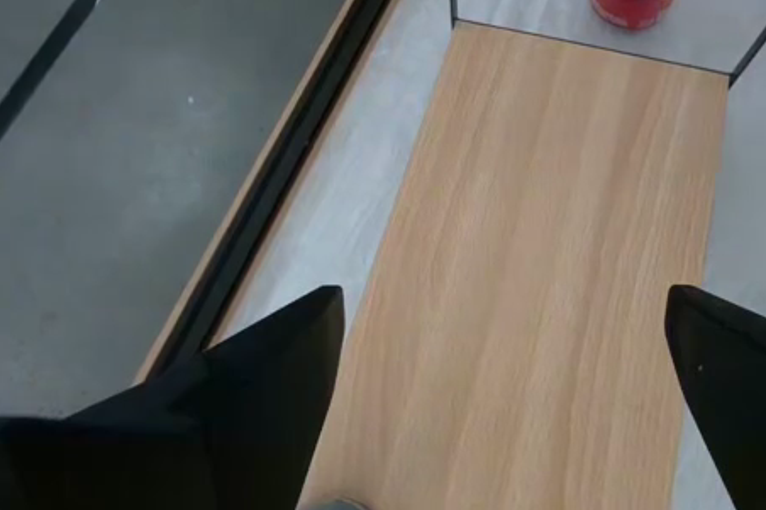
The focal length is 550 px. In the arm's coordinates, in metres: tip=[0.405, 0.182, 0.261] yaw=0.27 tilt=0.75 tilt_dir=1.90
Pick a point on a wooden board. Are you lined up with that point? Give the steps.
Wooden board: at (505, 407)
Spot straight below the gripper: (492, 397)
Gap right in the picture: about 0.008 m
Gap up in the picture: about -0.005 m
Picture right, in the arm's axes = (cos(yaw), sin(yaw)) = (cos(0.27), sin(0.27)) = (0.964, 0.267)
Picture up, in the arm's axes = (-sin(yaw), cos(yaw)) = (-0.267, 0.964)
Move = gap right * picture right + gap up * picture up = 0.008 * (0.964, 0.267) + (-0.005) * (-0.267, 0.964) = (0.009, -0.003) m
New position = tip + move = (0.405, 0.182) + (0.009, -0.003) = (0.414, 0.179) m
Length of the move = sqrt(0.009^2 + (-0.003)^2) = 0.009 m
Lined up (within 0.02 m)? 0.009 < 0.02, so yes
